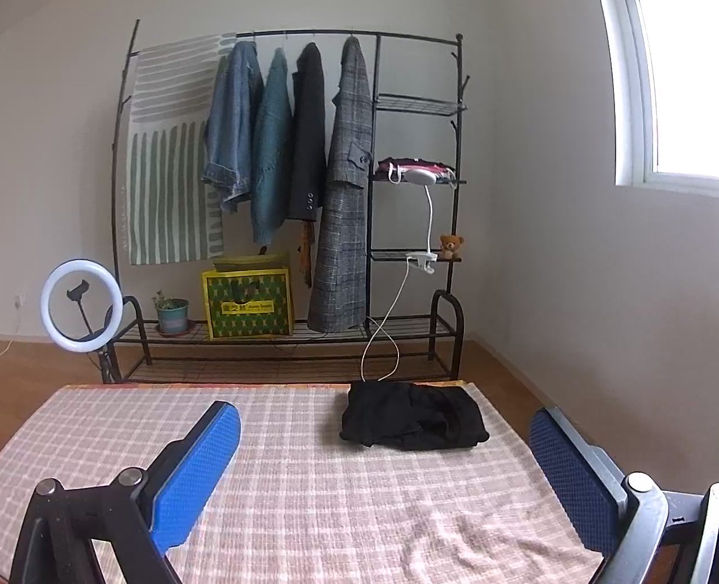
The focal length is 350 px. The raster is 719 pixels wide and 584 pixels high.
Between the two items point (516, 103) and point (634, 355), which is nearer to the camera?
point (634, 355)

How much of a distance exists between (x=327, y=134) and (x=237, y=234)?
1.788 feet

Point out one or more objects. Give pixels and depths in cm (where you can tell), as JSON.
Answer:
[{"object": "folded black garment", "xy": [414, 416], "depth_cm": 67.8}, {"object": "ring light", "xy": [82, 308]}, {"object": "yellow box", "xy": [247, 302], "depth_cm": 126.8}, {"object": "black clothes rack", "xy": [370, 229]}, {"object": "pink checked cloth", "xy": [323, 498], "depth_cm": 49.7}]

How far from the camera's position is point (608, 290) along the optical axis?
1.00m

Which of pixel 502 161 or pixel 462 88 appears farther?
pixel 502 161

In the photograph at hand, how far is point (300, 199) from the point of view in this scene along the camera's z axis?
1042 mm

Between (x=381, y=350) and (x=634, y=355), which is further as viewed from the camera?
(x=381, y=350)

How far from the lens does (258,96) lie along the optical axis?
40.18 inches

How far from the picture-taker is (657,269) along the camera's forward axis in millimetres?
770

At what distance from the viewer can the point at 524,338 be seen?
60.99 inches

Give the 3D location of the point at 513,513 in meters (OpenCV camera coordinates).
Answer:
(0.249, 0.367, 0.451)

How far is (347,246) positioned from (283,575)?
1.01 metres

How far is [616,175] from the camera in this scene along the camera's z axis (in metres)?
0.92

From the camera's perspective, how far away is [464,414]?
65.9 cm

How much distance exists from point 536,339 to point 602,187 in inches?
29.67

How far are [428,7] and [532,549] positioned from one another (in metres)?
2.37

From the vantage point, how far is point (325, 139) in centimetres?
115.3

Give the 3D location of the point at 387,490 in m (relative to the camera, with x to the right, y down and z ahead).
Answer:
(0.043, 0.335, 0.522)
